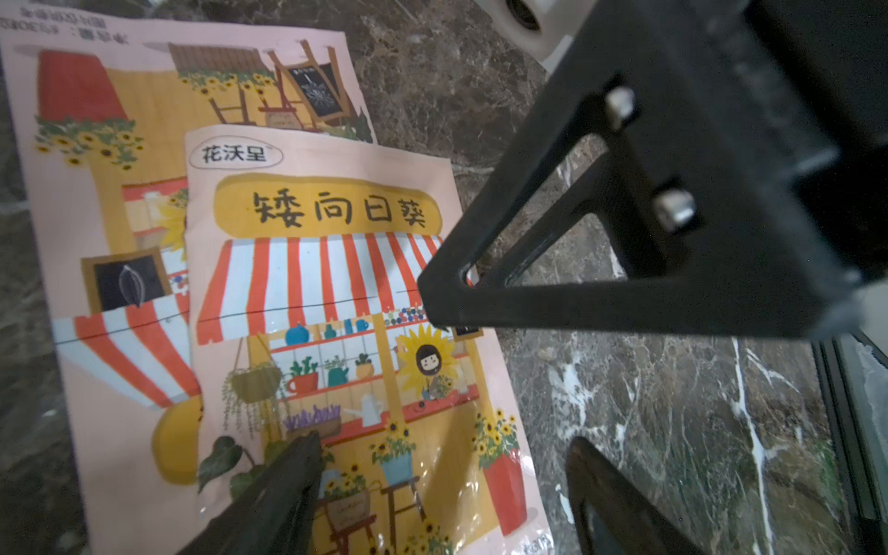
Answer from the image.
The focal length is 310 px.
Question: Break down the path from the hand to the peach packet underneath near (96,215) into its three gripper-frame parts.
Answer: 107 mm to the left, then 60 mm up, then 32 mm forward

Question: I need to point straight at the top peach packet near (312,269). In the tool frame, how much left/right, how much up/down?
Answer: 48 mm to the left, then 38 mm up

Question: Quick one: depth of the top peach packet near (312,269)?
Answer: Approximately 116 mm

